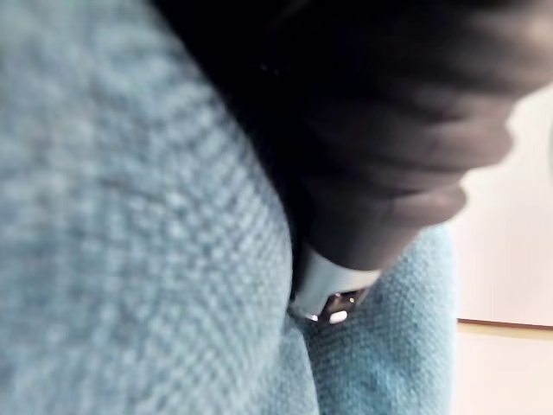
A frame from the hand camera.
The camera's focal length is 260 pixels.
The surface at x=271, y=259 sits 3 inches from the camera.
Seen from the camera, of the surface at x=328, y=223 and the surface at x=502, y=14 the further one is the surface at x=328, y=223.
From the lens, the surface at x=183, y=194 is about 2 inches away.
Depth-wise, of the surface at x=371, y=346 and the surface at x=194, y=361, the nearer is the surface at x=194, y=361.
